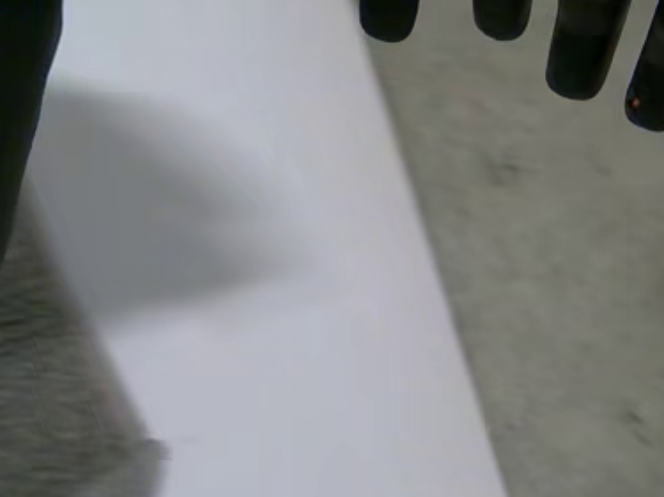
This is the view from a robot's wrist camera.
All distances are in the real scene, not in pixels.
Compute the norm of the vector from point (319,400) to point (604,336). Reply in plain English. 28.0 cm
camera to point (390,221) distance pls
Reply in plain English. 46.8 cm or so.
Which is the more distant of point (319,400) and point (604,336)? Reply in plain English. Point (604,336) is deeper.
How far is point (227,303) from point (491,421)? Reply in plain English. I get 33.4 cm.
